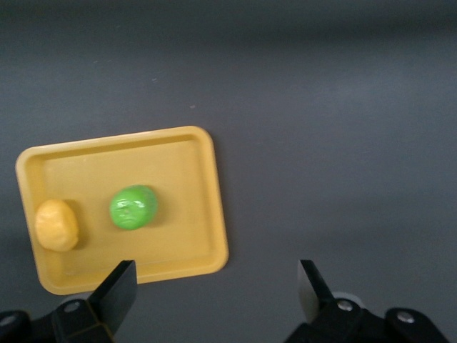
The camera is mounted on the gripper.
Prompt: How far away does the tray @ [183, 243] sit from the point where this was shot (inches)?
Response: I'd estimate 20.3 in.

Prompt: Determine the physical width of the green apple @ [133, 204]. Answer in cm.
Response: About 8.0 cm across.

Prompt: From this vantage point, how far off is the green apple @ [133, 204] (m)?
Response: About 0.448 m.

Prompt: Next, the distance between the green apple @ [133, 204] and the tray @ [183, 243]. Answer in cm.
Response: About 12.6 cm apart.

